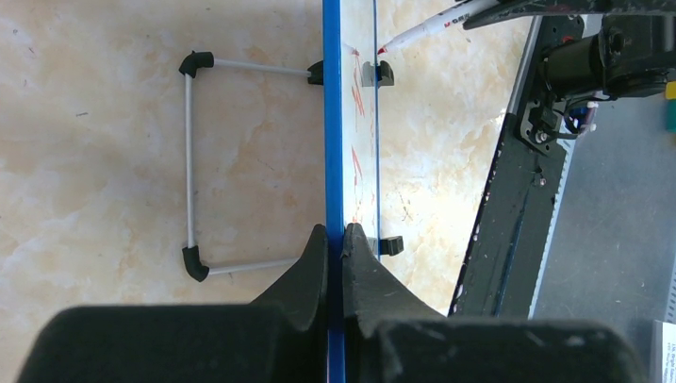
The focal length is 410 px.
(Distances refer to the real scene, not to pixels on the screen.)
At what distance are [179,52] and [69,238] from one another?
141 millimetres

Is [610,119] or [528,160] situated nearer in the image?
[528,160]

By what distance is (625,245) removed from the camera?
0.59 m

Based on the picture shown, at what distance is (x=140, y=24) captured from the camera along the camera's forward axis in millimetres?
268

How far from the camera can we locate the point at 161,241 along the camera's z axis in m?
0.28

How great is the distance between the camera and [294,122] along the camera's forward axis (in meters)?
0.33

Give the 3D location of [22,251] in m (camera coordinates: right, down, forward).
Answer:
(-0.186, 0.035, 0.238)

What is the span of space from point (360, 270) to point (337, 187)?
39mm

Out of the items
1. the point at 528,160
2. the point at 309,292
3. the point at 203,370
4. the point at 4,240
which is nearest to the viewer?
the point at 203,370

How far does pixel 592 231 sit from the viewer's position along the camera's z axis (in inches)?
21.58

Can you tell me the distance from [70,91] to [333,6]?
0.20 metres

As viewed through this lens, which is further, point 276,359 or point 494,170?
point 494,170

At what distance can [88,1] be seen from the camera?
252mm

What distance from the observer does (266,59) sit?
0.31 meters

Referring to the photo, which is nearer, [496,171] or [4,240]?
[4,240]

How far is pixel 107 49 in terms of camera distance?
25.8 cm

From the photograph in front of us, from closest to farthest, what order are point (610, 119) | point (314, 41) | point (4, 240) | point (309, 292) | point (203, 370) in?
point (203, 370) → point (309, 292) → point (4, 240) → point (314, 41) → point (610, 119)

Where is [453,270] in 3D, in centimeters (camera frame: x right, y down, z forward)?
(11.8, 8.1, 42.0)

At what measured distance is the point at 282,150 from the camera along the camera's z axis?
32.2cm

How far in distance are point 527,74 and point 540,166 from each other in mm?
110

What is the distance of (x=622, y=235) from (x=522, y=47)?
1.070 feet

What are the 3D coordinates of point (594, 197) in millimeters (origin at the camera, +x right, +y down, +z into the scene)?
(349, 8, 550)

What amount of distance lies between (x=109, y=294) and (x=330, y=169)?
20.8cm
